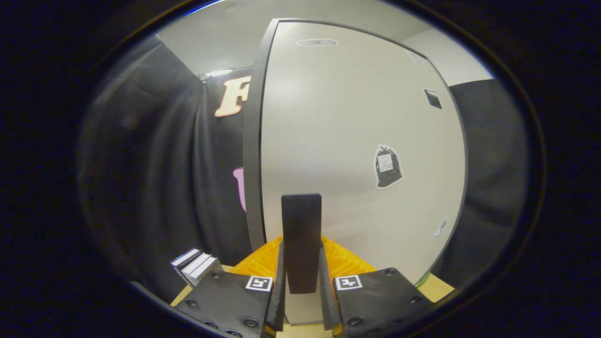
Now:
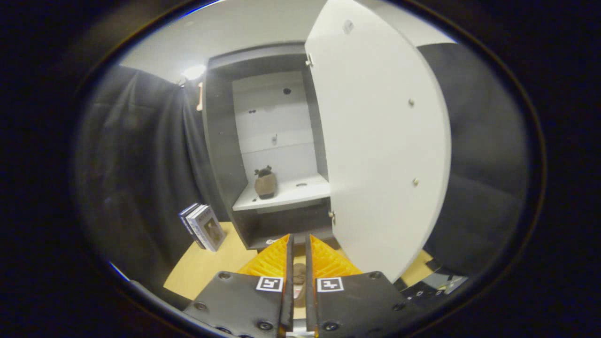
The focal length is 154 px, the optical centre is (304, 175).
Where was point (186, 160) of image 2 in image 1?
[188, 179]
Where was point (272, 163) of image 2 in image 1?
hidden
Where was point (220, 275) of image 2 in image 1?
on the gripper
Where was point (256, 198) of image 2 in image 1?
hidden
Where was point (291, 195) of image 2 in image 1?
hidden
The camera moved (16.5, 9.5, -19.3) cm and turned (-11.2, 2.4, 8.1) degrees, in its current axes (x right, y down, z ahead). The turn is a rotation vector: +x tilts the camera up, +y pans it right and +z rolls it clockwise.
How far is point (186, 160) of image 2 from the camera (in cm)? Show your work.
In image 1: (188, 179)
Lens distortion: too large to triangulate
Estimated depth ≈ 75.2 cm
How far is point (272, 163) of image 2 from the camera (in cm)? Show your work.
In image 1: hidden, so can't triangulate
Estimated depth ≈ 70.5 cm
